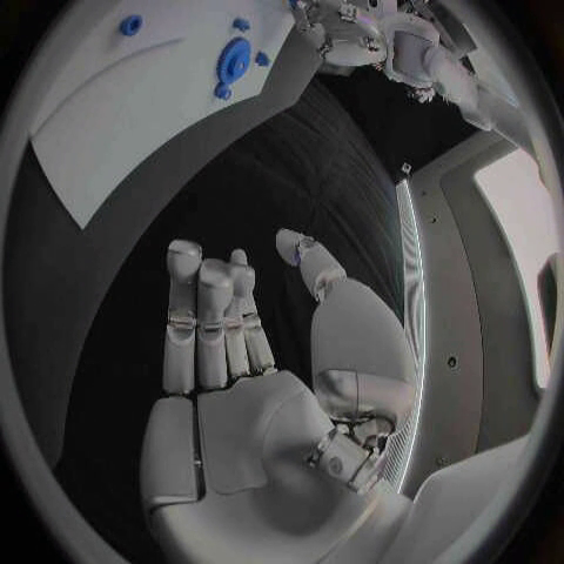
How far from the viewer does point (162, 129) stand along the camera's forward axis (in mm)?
129

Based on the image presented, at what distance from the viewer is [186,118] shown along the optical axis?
0.498 feet

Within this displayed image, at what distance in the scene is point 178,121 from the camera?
143 mm

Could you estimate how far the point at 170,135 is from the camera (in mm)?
150

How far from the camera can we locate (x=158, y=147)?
0.143 m
